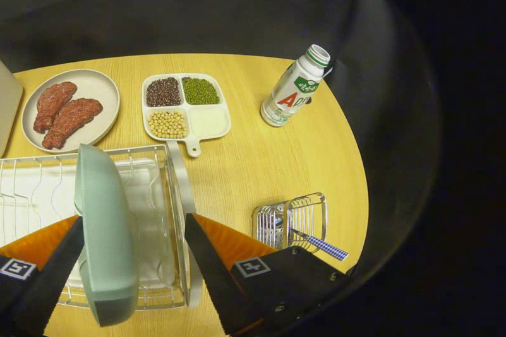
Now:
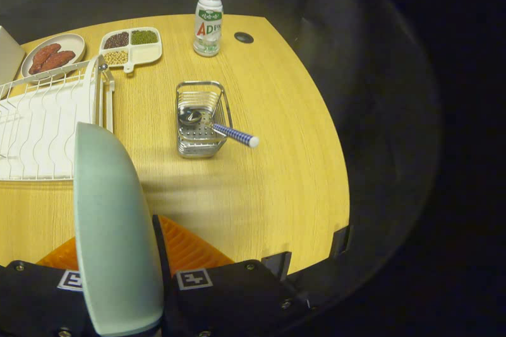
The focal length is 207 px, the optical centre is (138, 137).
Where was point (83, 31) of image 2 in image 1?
[107, 65]
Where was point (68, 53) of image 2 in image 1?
[92, 105]
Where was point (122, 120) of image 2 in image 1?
hidden
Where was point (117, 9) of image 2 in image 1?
[150, 37]
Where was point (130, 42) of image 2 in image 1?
[184, 98]
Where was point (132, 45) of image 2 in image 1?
[188, 105]
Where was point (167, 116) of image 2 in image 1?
[242, 215]
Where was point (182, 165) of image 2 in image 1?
hidden
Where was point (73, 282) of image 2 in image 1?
on the gripper
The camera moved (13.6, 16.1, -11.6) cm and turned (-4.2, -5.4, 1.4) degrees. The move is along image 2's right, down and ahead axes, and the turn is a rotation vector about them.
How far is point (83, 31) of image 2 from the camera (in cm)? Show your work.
Same point in image 1: (107, 65)
Lens distortion: too large to triangulate
Depth by eye: about 54.7 cm
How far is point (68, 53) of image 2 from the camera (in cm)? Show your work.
Same point in image 1: (92, 105)
Lens distortion: too large to triangulate
Depth by eye: about 48.4 cm
